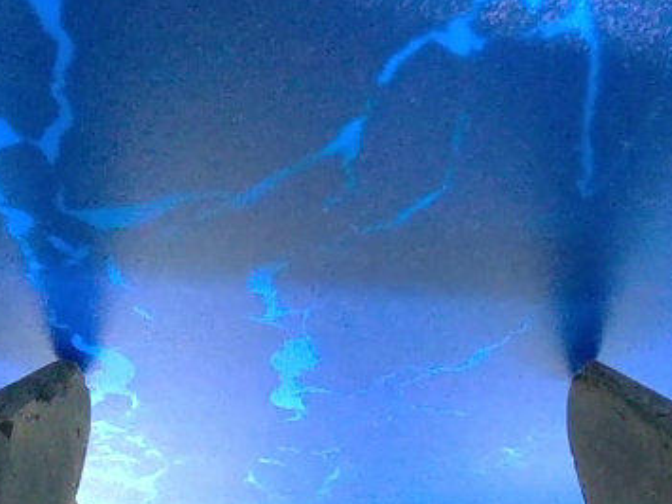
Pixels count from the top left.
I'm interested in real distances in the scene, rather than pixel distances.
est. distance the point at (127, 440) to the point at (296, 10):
12 centimetres.
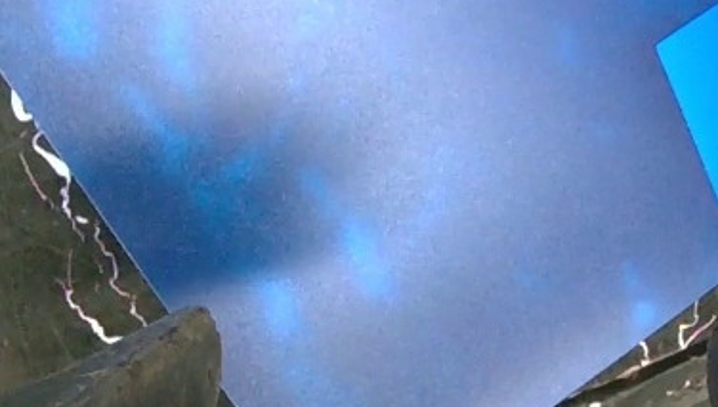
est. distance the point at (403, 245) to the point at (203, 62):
9 centimetres.
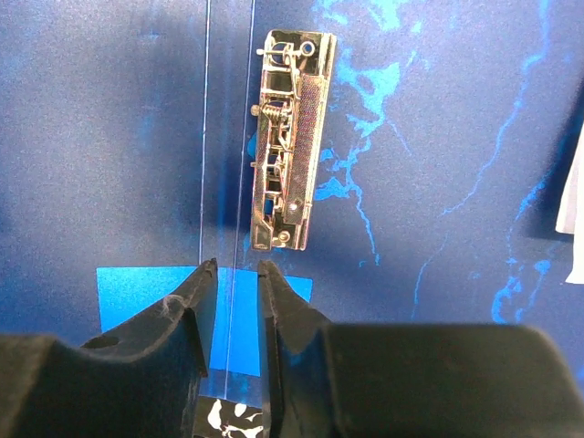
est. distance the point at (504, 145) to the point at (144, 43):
16 centimetres.
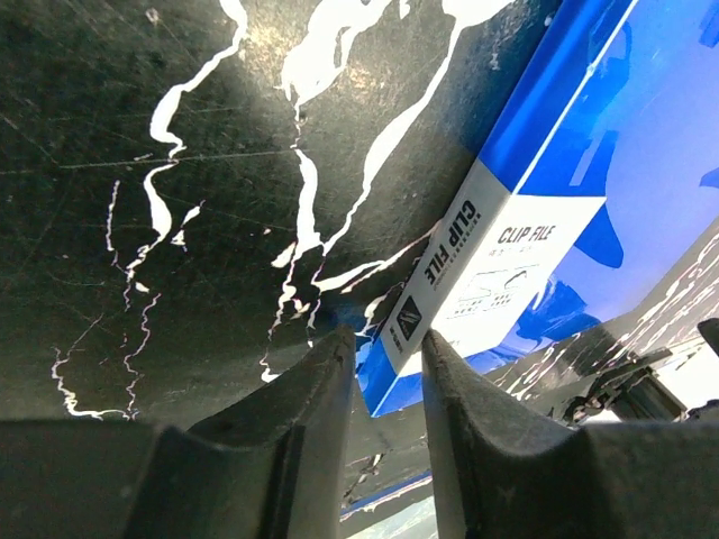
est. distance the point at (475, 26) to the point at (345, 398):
9 centimetres.
